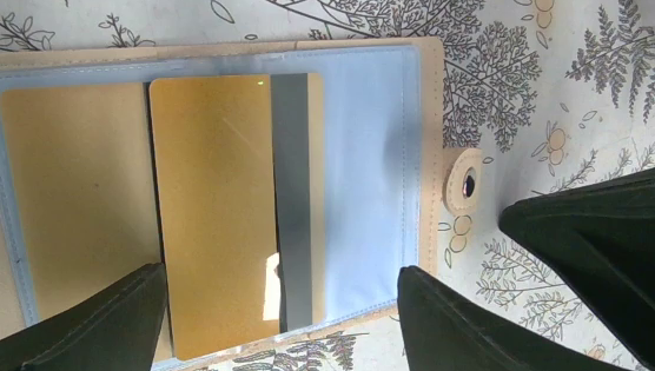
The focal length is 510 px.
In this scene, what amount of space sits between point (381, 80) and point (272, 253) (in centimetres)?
7.1

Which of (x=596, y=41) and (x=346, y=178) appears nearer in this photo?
(x=346, y=178)

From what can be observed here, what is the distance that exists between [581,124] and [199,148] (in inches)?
6.98

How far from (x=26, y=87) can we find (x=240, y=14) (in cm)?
6.4

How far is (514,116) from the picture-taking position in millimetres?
217

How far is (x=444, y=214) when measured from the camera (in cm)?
20.9

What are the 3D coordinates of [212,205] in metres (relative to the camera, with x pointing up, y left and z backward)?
(-0.006, 0.036, -0.155)

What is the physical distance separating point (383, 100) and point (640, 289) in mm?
105

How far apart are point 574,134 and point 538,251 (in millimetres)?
64

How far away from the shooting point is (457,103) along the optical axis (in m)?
0.201

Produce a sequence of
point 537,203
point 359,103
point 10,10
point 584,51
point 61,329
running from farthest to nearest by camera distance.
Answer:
point 584,51, point 537,203, point 359,103, point 10,10, point 61,329

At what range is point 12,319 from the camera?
13.7 centimetres

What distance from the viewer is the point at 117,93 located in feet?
0.456

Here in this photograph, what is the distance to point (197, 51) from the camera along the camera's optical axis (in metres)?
0.149

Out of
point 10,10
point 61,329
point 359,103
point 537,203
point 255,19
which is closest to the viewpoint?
point 61,329

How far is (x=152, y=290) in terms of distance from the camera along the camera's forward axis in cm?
12.8

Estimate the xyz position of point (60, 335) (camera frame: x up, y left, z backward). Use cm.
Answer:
(-2.6, 4.7, -8.5)

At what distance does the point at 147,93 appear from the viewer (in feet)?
0.468

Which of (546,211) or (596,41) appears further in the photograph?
(596,41)

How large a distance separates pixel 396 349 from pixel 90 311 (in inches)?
5.64

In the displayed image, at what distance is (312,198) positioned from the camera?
17.4 cm

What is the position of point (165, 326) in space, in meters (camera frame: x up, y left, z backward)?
(-0.046, 0.052, -0.158)

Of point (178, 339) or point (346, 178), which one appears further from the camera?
point (346, 178)
